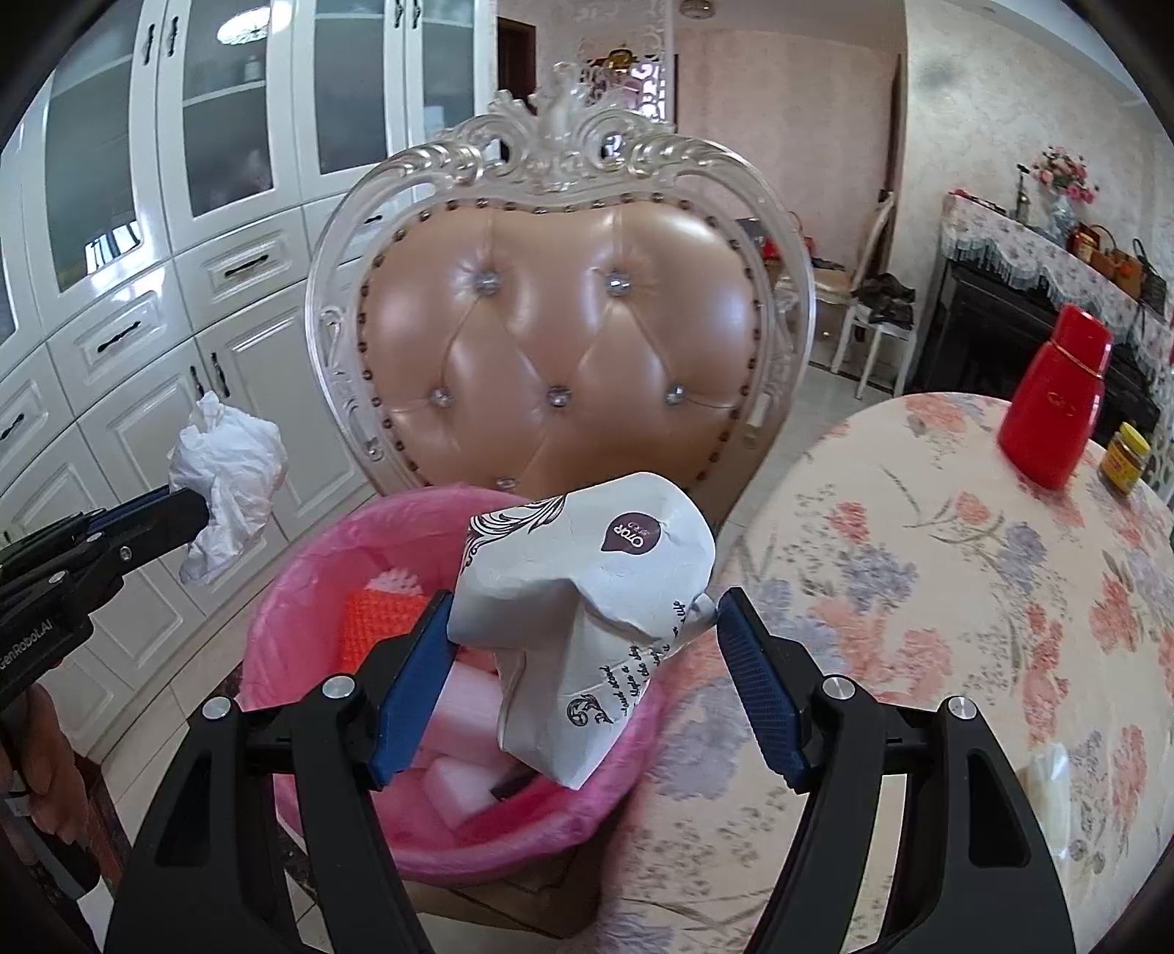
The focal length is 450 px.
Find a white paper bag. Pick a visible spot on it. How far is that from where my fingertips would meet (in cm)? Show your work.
Where the fingertips would meet: at (593, 609), depth ≈ 12.9 cm
White paper bag: at (585, 588), depth ≈ 9.5 cm
Forward = object depth - fingertip depth = 9.5 - 12.9 = -3.4 cm
Right of the fingertips ≈ -0.2 cm
Down from the fingertips ≈ -1.4 cm
Total distance = √(forward² + right² + down²) = √((-3.4)² + (-0.2)² + (-1.4)²) = 3.7 cm
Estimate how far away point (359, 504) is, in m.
1.423
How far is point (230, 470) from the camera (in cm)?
12.7
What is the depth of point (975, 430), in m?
0.451
